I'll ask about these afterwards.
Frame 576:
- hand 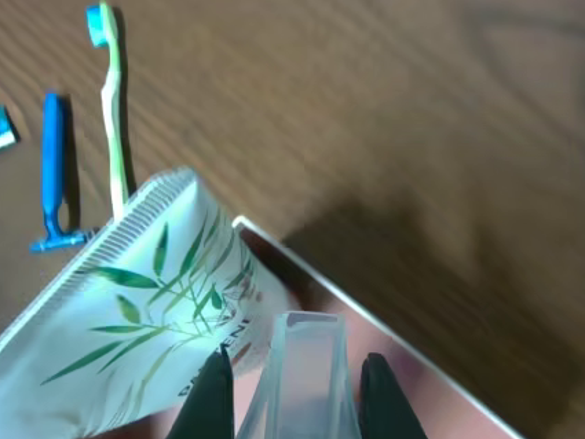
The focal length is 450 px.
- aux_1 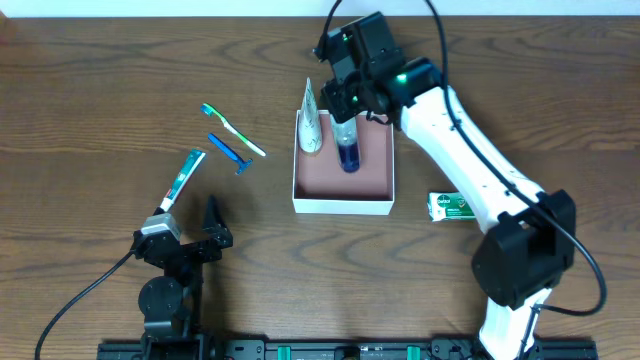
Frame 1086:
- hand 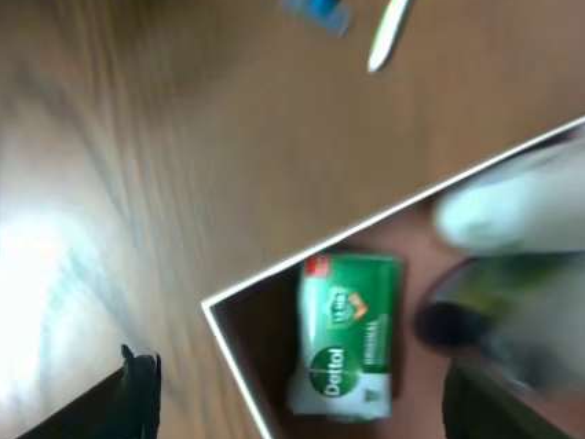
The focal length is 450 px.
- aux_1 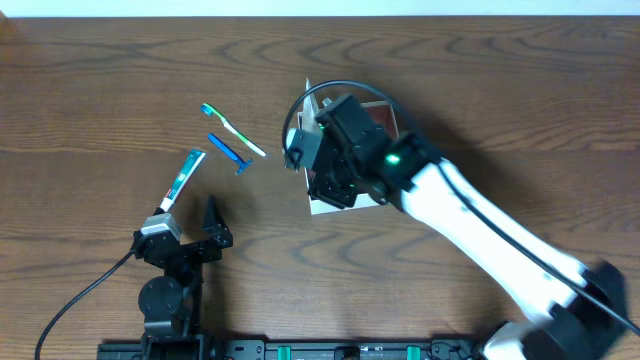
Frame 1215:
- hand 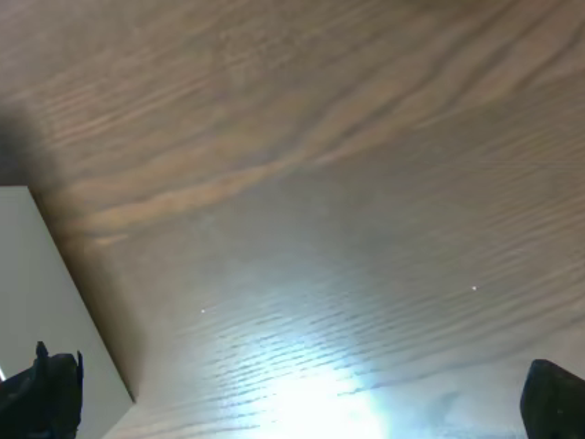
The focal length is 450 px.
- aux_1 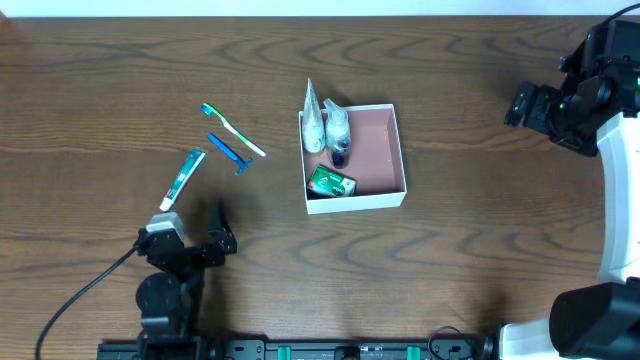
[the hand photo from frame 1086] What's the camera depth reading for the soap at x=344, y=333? 23 centimetres
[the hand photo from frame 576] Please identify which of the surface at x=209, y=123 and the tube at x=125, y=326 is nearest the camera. the tube at x=125, y=326
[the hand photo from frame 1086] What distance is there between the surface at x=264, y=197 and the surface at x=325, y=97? 7 centimetres
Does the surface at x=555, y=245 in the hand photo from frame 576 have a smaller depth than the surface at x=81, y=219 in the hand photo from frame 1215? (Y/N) Y
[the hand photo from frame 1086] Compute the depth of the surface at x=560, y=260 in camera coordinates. 16 centimetres
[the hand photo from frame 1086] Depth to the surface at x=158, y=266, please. 26 centimetres
